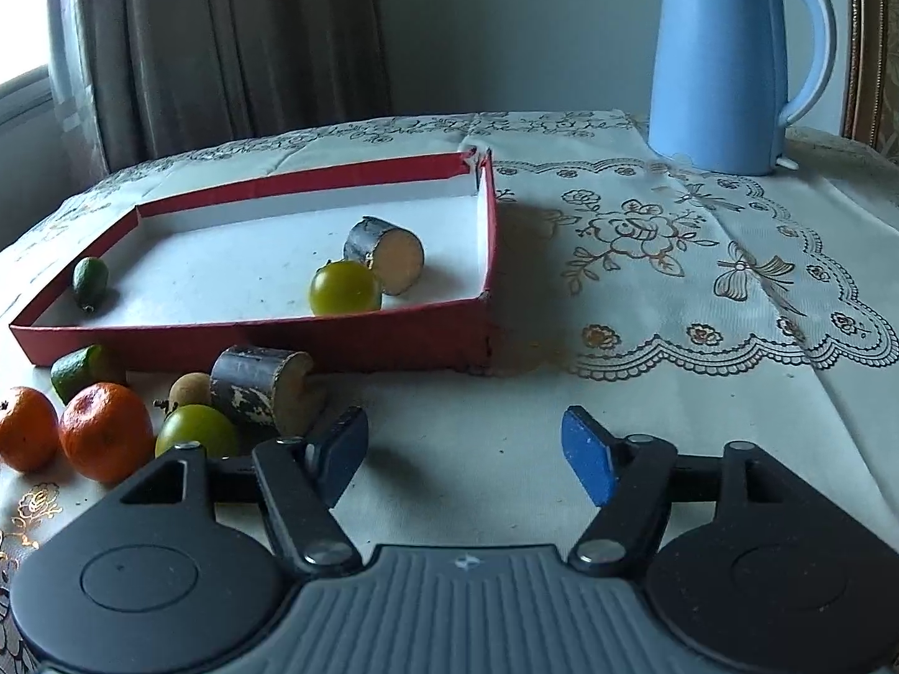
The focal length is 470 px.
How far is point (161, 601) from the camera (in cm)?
4.0
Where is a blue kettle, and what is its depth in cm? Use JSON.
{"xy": [719, 108], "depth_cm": 36.1}
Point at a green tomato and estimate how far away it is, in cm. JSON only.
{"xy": [343, 287], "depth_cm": 20.2}
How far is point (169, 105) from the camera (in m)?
0.731
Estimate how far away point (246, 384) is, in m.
0.154
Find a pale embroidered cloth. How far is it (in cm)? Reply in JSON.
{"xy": [792, 313], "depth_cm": 20.6}
